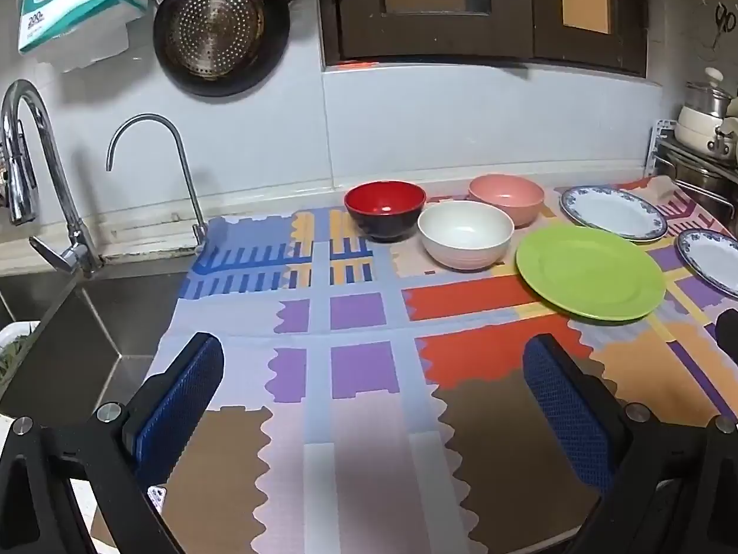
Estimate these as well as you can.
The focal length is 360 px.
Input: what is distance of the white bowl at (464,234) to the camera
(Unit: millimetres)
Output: 516mm
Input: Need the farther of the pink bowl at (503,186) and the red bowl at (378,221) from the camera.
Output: the pink bowl
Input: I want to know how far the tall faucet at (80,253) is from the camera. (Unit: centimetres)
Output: 49.5cm
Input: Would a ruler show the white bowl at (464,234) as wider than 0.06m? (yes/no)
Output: yes
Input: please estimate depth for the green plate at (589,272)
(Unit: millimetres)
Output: 426mm
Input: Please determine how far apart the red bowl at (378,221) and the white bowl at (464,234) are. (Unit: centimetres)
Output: 12.8cm
